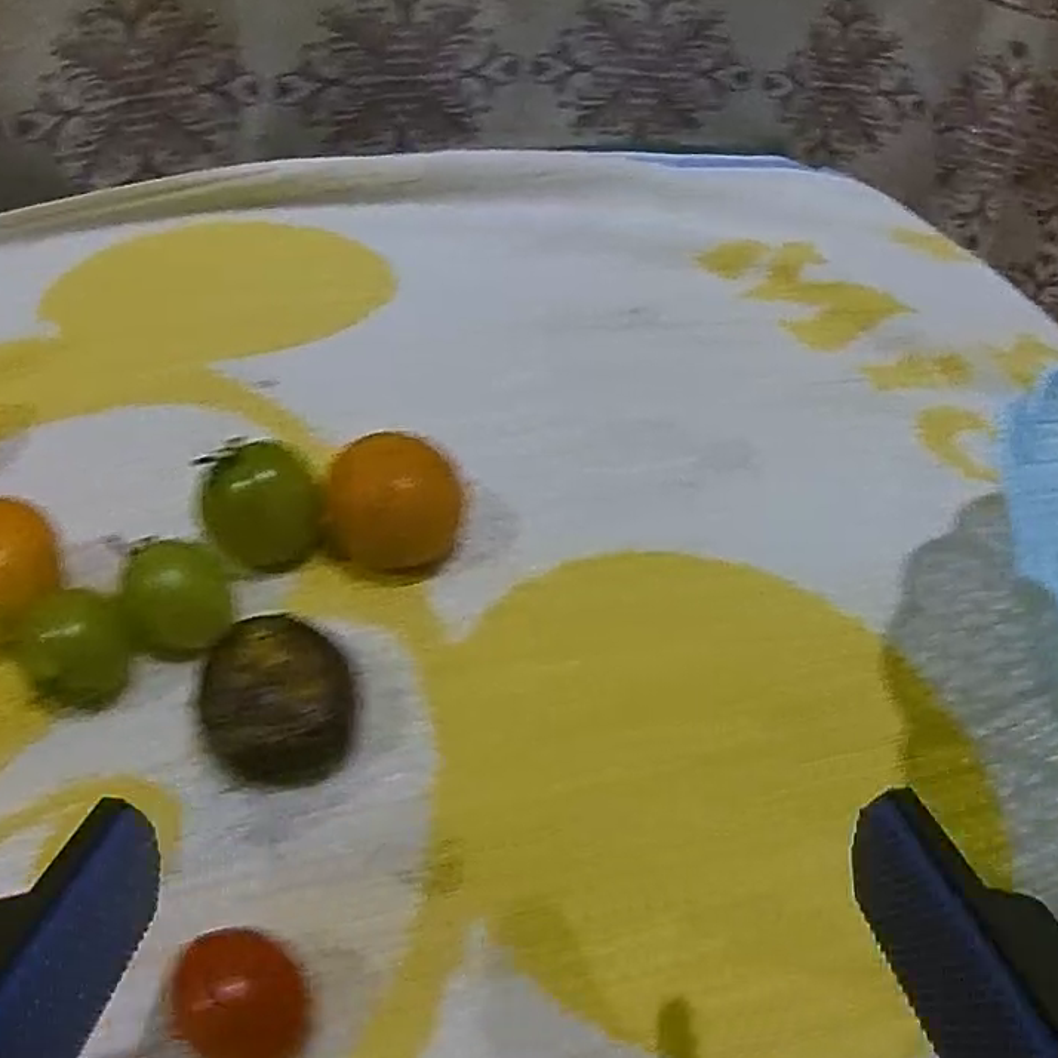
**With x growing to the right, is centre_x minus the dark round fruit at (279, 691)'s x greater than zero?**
yes

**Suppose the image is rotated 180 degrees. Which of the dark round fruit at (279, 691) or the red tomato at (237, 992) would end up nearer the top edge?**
the red tomato

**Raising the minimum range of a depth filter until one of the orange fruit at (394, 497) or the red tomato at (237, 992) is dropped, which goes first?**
the red tomato

